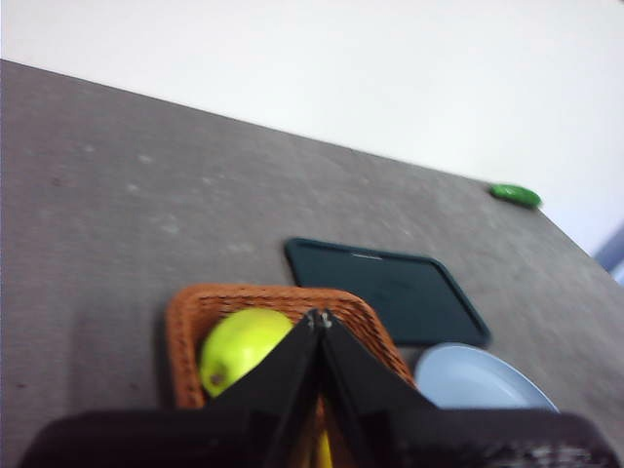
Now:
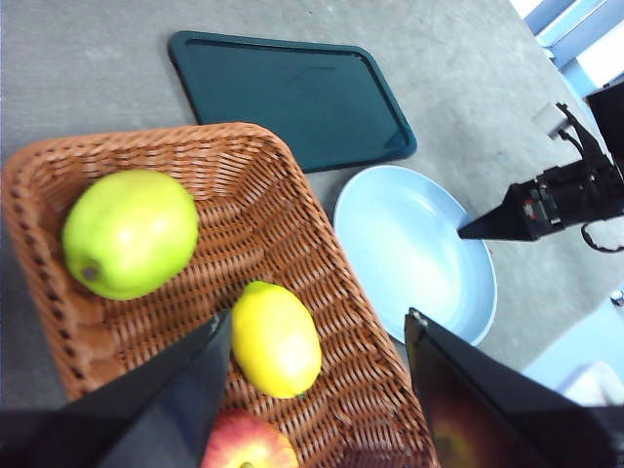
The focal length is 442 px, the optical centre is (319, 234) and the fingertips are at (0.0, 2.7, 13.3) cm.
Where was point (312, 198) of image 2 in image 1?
[395, 353]
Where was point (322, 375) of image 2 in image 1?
out of view
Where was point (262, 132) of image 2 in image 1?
[354, 298]
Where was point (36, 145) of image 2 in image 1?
[197, 286]
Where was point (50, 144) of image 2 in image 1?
[205, 286]
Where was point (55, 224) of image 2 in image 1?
[195, 342]
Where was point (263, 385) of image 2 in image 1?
out of view
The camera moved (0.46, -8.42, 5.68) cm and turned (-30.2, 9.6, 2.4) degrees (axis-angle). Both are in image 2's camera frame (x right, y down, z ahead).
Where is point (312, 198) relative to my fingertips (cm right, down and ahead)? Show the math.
Same point in image 1: (395, 353)
Lens distortion: small
Corrected for the turn = (395, 353) rotated by (30.2, -9.6, -2.4) degrees = (318, 112)
Parallax in y = 112 − 198 = -86 px
Pixels from centre = 112 − 234 = -122 px
Depth = (focal length × move down − pixels from centre × move ahead) ÷ parallax = (442 × (-8.42) − (-122) × 5.68) ÷ (-86) = (-3721.64 − (-692.96)) ÷ (-86) = -3028.68 ÷ (-86) = 35.2 cm
Right of the camera = (x − centre x) × depth ÷ focal length = (312 − 319) × 35.2 ÷ 442 = -0.6 cm
Down from the camera = (y − centre y) × depth ÷ focal length = (198 − 234) × 35.2 ÷ 442 = -2.9 cm
Offset = (right, down, depth) − fingertips = (-0.6, -2.9, 35.2) − (0.0, 2.7, 13.3) = (-0.6, -5.6, 21.9) cm
Between the fingers? no
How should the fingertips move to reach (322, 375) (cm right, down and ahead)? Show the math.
Same point in image 1: out of view, so can't triangulate
Estimated depth ≈ 34.2 cm
Right of the camera = (x − centre x) × depth ÷ focal length = (322 − 319) × 34.2 ÷ 442 = 0.2 cm
Down from the camera = (y − centre y) × depth ÷ focal length = (375 − 234) × 34.2 ÷ 442 = 10.9 cm
Offset = (right, down, depth) − fingertips = (0.2, 10.9, 34.2) − (0.0, 2.7, 13.3) = (0.2, 8.2, 20.9) cm
Between the fingers? no
